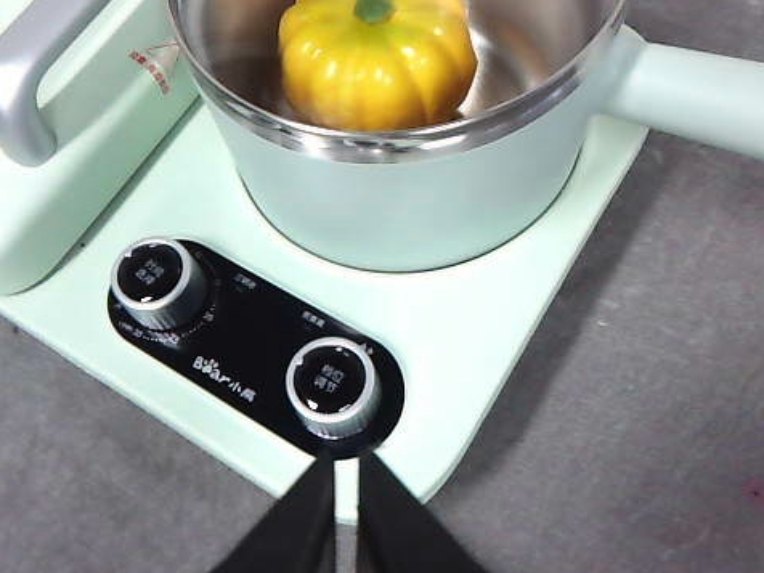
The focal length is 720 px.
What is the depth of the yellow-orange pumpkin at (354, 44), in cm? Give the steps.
Physical size ≈ 7.7 cm
Edges: (280, 44), (472, 44)
Size in pixels = 472 - 280 = 192 px
Distance from the camera = focal length × physical size / size in pixels = 720 × 7.7 / 192 = 28.9 cm
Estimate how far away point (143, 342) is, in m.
0.294
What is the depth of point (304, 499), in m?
0.102
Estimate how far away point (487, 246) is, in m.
0.287
